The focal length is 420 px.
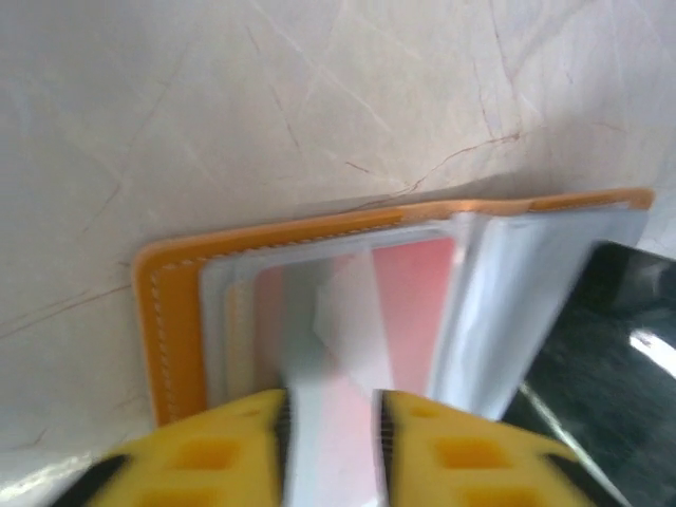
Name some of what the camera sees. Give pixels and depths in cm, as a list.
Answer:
- red card [414,306]: 10.7 cm

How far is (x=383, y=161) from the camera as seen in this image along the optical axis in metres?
0.092

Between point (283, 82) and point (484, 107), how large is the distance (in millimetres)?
55

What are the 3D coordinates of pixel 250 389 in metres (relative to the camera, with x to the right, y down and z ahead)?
(-0.018, 0.030, 0.093)

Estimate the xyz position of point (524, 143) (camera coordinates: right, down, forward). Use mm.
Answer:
(54, -31, 116)

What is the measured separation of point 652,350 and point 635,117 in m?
0.084

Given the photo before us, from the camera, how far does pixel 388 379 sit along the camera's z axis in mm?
113

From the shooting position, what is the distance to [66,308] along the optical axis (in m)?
0.069

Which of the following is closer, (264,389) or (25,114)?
(25,114)

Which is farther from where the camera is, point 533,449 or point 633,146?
point 633,146

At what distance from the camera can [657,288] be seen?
10.9cm

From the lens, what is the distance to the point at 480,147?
10.7 centimetres

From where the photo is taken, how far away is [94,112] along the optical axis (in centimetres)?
6.0

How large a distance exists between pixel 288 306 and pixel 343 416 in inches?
1.61

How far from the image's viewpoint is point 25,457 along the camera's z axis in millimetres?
76

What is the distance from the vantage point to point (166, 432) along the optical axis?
2.70 inches

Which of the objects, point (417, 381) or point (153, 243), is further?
point (417, 381)
